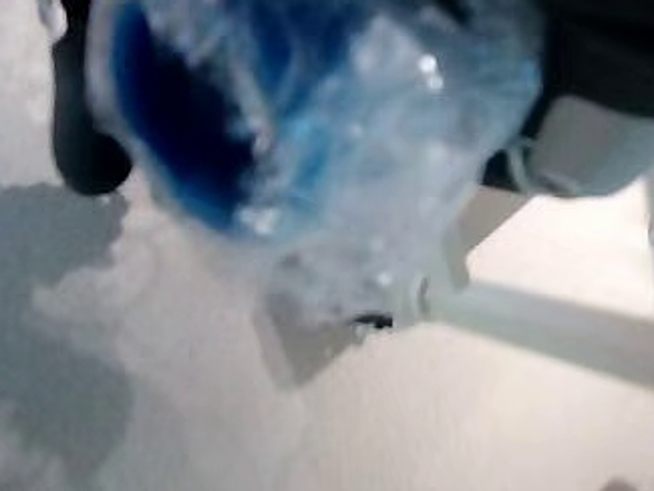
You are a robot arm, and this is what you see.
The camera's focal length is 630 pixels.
(1) How far away does the surface at column 500, row 409 sit from the point where this was shot in centimetres?
Solution: 90.5cm.
(2) Please determine whether the surface at column 401, row 27 is closer to the camera than the surface at column 518, row 161. Write 1 for yes and 0 for no.
Solution: 1
(3) Find the depth of the surface at column 409, row 375. Report lengths in centimetres.
Solution: 81.0cm.
